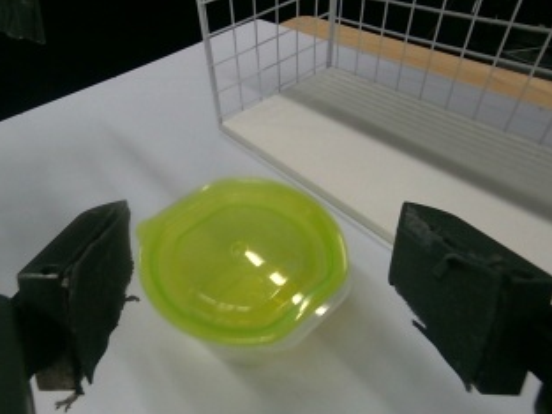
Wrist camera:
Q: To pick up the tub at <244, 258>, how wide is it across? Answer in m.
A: Around 0.099 m across.
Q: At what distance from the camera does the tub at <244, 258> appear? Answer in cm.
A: Estimated at 21.0 cm.
